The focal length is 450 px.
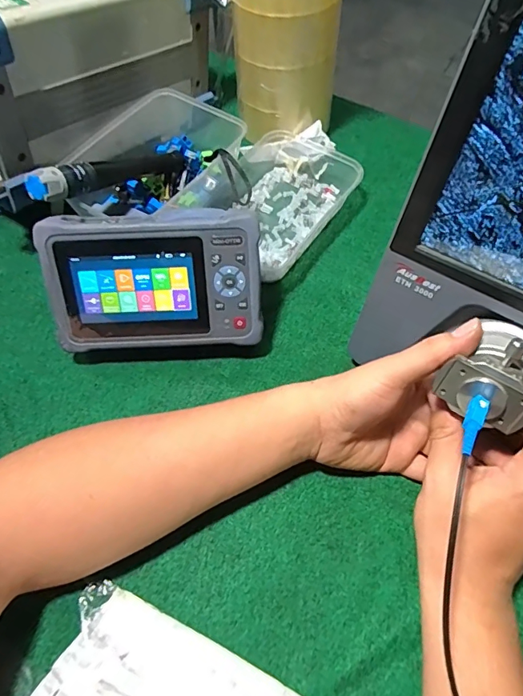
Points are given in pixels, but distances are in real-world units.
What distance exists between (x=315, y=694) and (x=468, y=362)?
230mm

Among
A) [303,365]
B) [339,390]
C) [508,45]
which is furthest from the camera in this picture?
[303,365]

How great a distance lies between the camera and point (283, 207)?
489 millimetres

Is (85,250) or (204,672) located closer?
(204,672)

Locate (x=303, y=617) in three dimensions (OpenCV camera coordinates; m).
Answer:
(0.028, 0.184, 0.303)

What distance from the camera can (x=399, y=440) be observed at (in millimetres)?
340

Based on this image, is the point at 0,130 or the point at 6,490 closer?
the point at 6,490

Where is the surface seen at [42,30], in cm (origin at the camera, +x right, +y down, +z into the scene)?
(-17.2, -24.7, 36.5)

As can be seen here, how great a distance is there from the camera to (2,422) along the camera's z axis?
37.4 cm

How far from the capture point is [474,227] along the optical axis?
277 mm

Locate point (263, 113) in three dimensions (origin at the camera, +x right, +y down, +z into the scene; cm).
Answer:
(0.3, -25.8, 51.1)

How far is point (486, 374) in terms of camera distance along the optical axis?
27.1cm

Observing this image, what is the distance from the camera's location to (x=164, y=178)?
0.501 m

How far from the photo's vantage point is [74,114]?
42.0 cm

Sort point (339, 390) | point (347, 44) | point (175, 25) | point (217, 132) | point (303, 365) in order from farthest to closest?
point (347, 44), point (217, 132), point (175, 25), point (303, 365), point (339, 390)

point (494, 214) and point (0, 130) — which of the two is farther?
point (0, 130)

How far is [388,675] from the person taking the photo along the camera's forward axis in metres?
0.286

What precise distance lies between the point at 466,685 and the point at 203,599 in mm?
166

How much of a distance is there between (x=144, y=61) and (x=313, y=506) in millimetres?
448

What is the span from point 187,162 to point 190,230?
195 millimetres

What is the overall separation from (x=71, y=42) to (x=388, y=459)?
0.427 meters

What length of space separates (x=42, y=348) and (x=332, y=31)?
415mm

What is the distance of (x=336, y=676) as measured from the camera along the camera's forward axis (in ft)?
0.935
